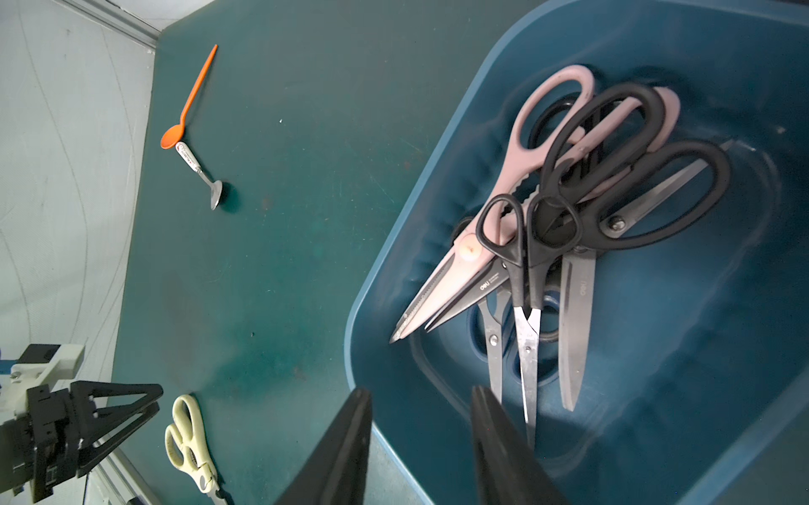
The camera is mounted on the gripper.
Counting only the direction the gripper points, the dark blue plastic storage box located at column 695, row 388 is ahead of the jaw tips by 2.9 centimeters.
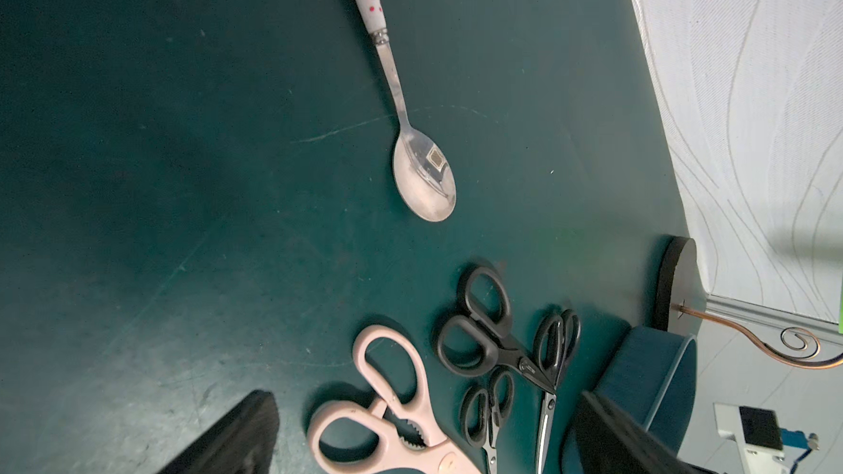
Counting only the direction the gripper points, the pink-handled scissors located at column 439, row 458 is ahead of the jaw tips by 6.9 centimeters.
